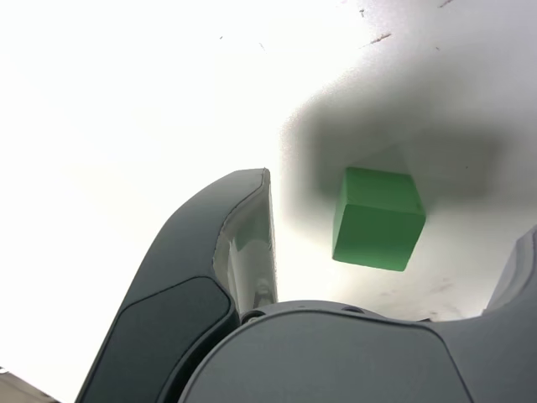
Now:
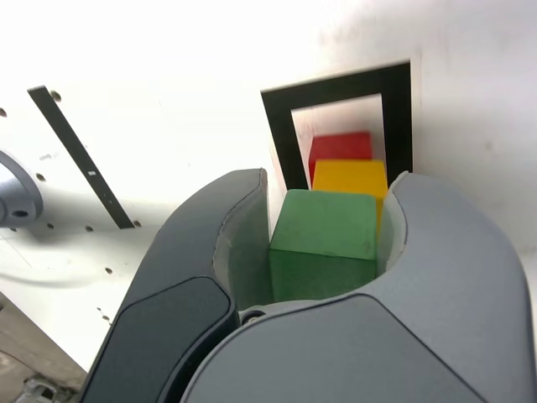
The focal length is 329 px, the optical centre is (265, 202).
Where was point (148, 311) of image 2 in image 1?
on the gripper
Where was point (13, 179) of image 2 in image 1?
out of view
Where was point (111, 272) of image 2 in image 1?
out of view
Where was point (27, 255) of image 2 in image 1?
out of view
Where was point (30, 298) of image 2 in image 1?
out of view
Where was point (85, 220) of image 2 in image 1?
out of view
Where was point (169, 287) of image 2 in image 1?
on the gripper
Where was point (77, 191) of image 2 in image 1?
out of view
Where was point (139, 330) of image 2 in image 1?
on the gripper
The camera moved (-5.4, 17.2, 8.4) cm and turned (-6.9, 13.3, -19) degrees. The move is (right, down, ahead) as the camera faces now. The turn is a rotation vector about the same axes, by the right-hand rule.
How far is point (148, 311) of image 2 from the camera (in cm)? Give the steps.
Match in image 1: it moves with the camera, so can't triangulate
Depth by eye ≈ 6.9 cm
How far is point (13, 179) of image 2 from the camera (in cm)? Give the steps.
Match in image 1: out of view, so can't triangulate
Depth by eye ≈ 31.5 cm
